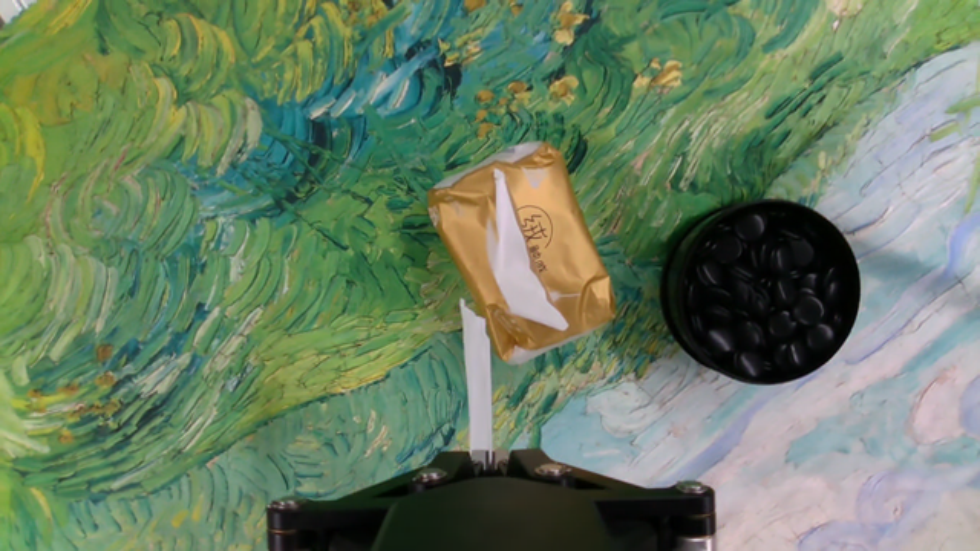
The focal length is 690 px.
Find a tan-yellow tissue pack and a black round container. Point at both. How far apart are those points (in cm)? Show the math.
Tan-yellow tissue pack: pixel (506, 213), depth ≈ 44.3 cm
Black round container: pixel (760, 290), depth ≈ 48.1 cm
Difference across the image ≈ 18.4 cm
Depth difference = 48.1 − 44.3 = 3.8 cm
Total distance = √(difference across the image² + depth difference²) = √(18.4² + 3.8²) = 18.8 cm
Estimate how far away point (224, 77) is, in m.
0.491
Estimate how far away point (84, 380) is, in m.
0.499
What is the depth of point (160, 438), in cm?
50.6
